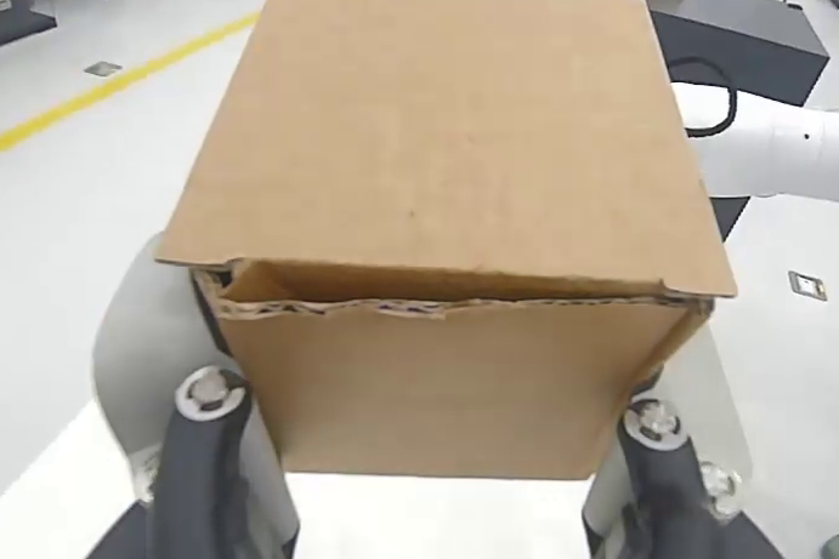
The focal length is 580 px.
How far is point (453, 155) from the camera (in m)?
0.091
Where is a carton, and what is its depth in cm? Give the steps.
Pixel: (437, 233)
Edge pixels: (170, 218), (721, 244)
Size in pixels = √((721 − 170)² + (244 − 218)²) = 552 px
True size ≈ 8.0 cm
Distance from the camera = focal length × true size ÷ size in pixels = 580 × 8.0 ÷ 552 = 8.4 cm
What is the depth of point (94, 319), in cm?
143.1
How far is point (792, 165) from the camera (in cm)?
51.1
